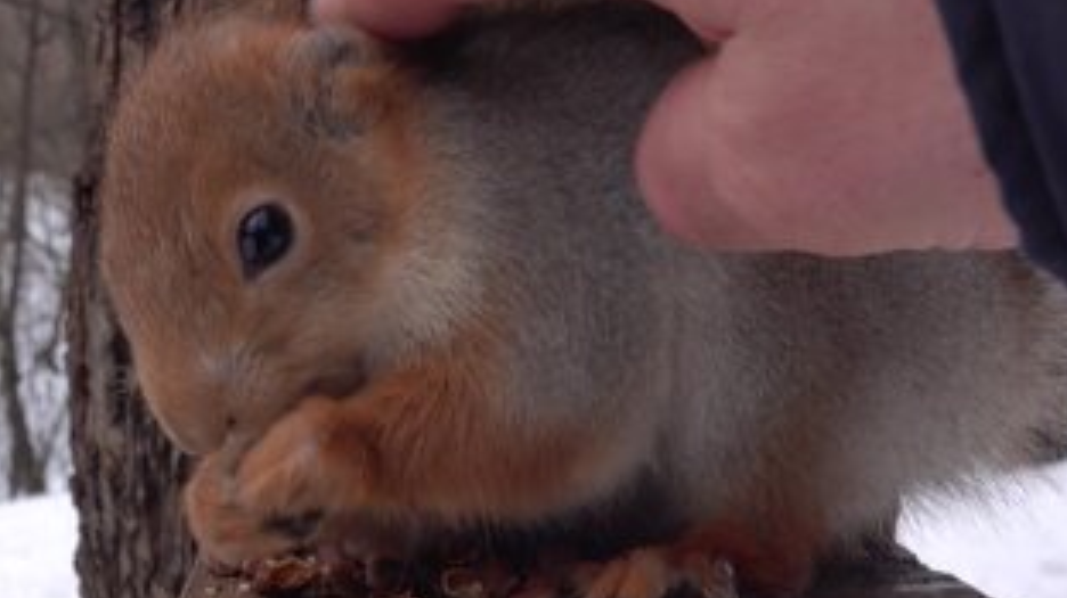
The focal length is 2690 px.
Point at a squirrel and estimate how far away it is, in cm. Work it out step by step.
Position in the image: (531, 316)
Edge pixels: (107, 199), (1031, 452)
Span in the image = √((1031 - 107)² + (452 - 199)²) = 958 px
Actual span ≈ 18.8 cm
Depth = focal length × actual span / span in the image = 2690 × 18.8 / 958 = 52.8 cm
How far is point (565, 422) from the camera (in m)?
0.520
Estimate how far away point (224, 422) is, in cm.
51.3
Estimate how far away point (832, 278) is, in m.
0.535
